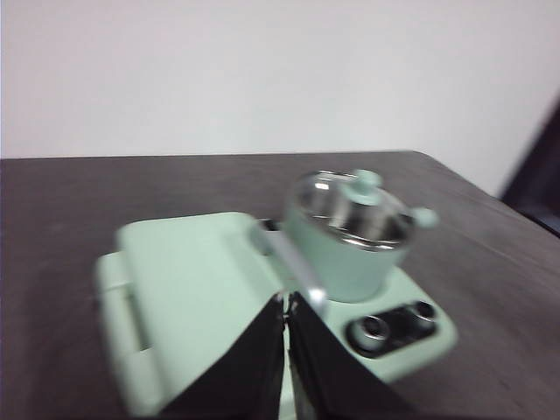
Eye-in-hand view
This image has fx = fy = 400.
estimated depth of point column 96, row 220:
56.6 cm
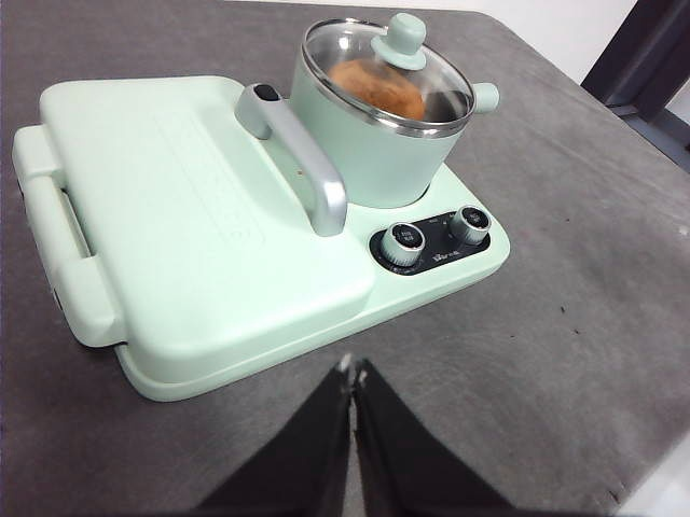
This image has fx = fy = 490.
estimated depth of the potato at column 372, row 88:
41.8 cm
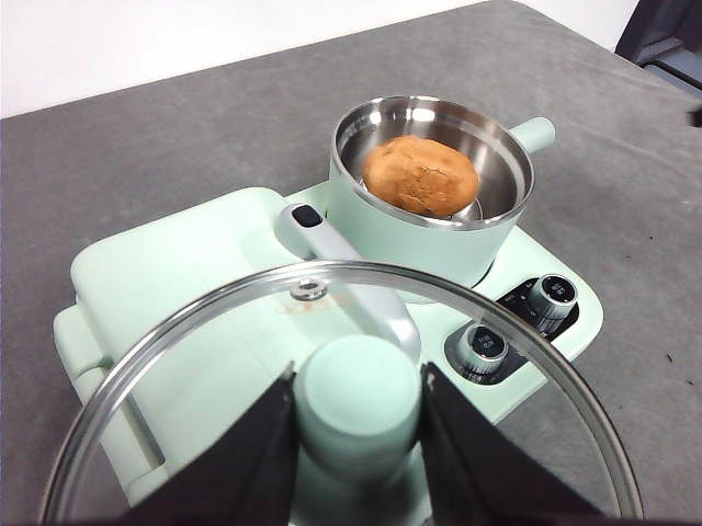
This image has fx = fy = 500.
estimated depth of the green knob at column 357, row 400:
10.6 cm
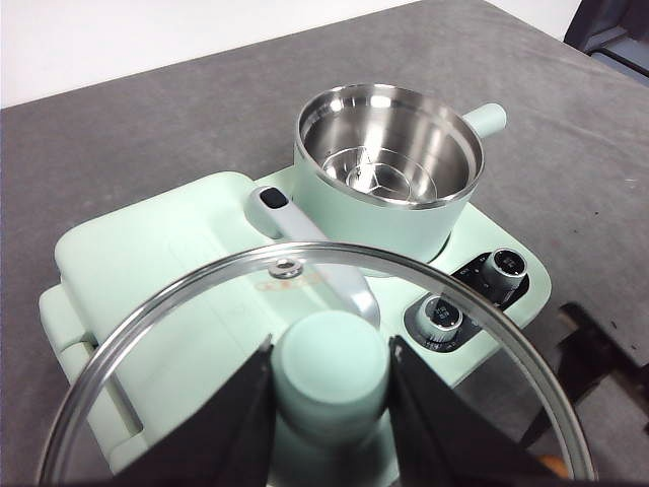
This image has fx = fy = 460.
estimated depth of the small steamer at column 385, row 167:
44.5 cm
